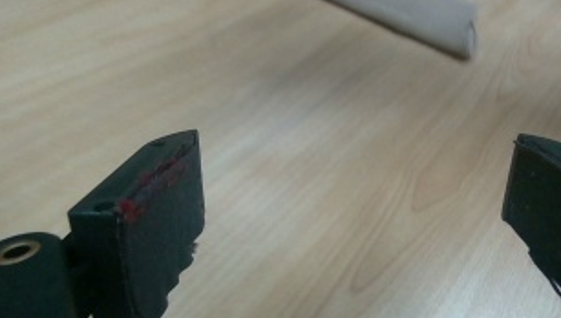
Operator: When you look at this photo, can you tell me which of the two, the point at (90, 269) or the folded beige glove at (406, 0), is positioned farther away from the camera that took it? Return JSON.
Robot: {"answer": "folded beige glove at (406, 0)"}
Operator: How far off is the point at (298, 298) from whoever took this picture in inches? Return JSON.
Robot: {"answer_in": 7.1}
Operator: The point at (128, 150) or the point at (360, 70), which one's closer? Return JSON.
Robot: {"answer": "point at (128, 150)"}
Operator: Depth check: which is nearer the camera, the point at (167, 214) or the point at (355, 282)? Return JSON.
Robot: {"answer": "point at (167, 214)"}
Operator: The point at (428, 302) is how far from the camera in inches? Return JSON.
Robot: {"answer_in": 7.2}
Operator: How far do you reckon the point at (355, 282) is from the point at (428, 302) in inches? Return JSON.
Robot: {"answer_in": 1.4}
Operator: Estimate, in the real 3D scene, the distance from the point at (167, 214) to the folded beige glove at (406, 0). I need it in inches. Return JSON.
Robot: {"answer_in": 12.7}
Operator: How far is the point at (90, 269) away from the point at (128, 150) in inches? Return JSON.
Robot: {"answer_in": 6.4}
